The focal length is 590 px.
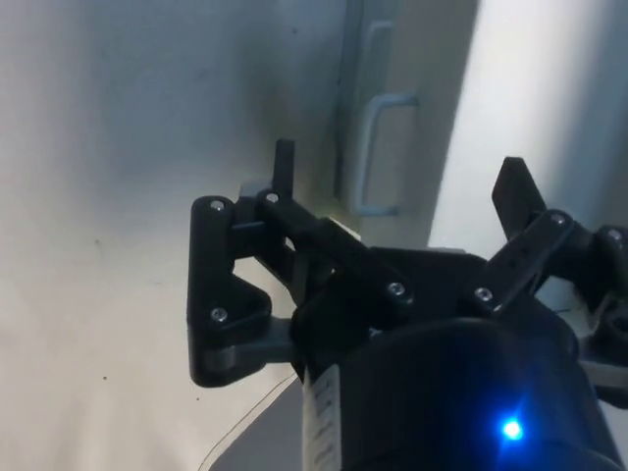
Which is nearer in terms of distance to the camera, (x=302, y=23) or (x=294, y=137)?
(x=302, y=23)

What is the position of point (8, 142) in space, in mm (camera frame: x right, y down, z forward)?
(-205, -69, 401)

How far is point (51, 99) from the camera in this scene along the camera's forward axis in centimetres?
40.7

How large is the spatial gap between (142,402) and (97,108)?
29.9cm

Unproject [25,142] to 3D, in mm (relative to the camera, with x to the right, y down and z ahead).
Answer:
(-197, -70, 408)

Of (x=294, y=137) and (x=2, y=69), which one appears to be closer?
(x=2, y=69)

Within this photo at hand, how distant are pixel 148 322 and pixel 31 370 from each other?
102 millimetres

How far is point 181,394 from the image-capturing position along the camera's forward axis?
2.039 ft

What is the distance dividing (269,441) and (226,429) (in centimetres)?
7.5

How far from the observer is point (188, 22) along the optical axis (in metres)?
0.446

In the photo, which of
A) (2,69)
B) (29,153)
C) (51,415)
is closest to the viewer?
(2,69)

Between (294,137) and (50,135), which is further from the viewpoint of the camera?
(294,137)

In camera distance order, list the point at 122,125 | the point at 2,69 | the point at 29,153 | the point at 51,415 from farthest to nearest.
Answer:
the point at 51,415 → the point at 122,125 → the point at 29,153 → the point at 2,69

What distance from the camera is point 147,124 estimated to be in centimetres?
46.1

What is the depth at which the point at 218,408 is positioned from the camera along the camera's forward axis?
672 millimetres

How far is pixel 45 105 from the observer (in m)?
0.406

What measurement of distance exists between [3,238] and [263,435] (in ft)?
1.366

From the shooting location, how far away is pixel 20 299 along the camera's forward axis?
456 millimetres

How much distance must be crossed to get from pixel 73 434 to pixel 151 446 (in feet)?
0.332

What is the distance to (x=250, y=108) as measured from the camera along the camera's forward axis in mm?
514

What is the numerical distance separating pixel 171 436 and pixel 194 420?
0.029 metres

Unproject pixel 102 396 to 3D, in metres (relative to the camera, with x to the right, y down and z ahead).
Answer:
(-0.196, 0.139, 0.552)

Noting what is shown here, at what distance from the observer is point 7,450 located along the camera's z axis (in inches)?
19.93
